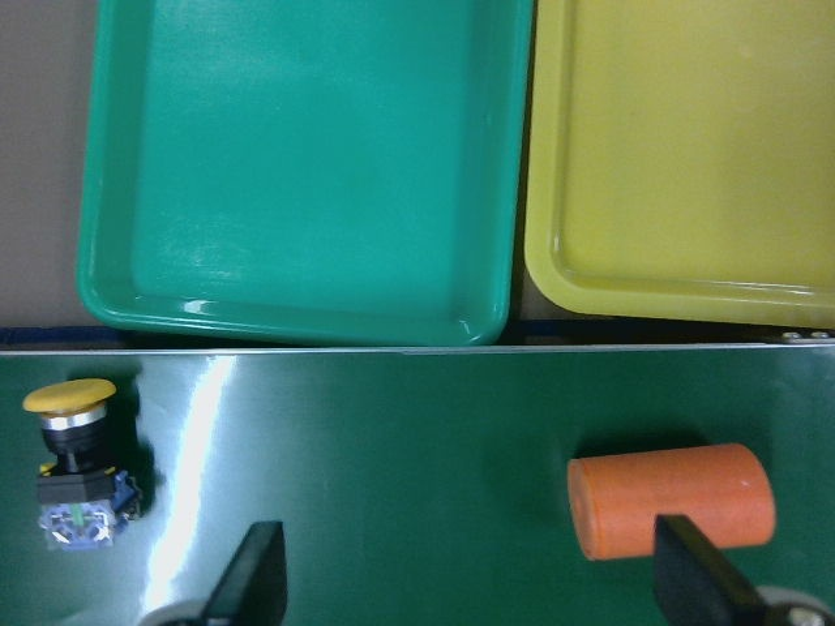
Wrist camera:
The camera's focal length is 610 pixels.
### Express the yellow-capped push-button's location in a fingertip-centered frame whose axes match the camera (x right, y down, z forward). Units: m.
[-0.169, -0.020, 0.114]

